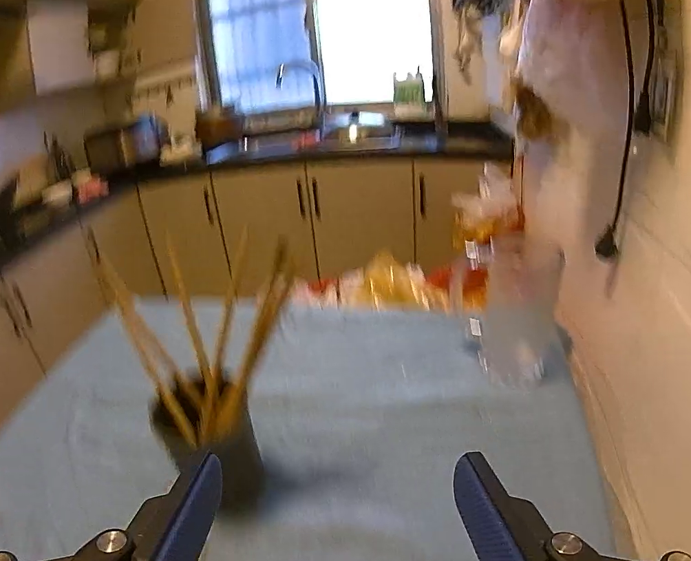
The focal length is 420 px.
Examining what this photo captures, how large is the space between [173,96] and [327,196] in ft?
3.605

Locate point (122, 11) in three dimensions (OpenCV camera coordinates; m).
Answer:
(-1.089, -1.426, 1.609)

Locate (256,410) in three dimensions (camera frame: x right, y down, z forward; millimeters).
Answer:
(-95, 137, 427)

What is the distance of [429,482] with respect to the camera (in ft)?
1.088

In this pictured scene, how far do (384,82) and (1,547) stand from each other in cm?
203.9

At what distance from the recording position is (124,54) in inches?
69.04

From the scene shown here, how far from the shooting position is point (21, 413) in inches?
16.79

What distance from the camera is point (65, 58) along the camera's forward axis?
4.237ft

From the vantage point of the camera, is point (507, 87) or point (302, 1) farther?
point (302, 1)

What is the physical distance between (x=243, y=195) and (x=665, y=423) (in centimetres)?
143.4

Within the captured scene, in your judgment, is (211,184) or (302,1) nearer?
(211,184)

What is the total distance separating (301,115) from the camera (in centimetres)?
192.5

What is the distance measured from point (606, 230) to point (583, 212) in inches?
6.65

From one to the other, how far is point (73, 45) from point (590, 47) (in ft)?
6.003

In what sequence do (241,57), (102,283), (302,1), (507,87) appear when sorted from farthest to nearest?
(241,57), (302,1), (102,283), (507,87)

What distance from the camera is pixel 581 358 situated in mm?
689

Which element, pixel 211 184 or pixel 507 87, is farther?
pixel 211 184

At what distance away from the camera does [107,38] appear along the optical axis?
1653 mm

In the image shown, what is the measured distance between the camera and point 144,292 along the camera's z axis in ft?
5.295

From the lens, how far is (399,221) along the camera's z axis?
1459 mm

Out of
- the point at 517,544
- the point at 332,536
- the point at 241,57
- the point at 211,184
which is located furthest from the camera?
the point at 241,57

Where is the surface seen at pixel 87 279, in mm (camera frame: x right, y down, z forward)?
(-890, -35, 1277)

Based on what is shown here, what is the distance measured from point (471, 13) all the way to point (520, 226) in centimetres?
99.2
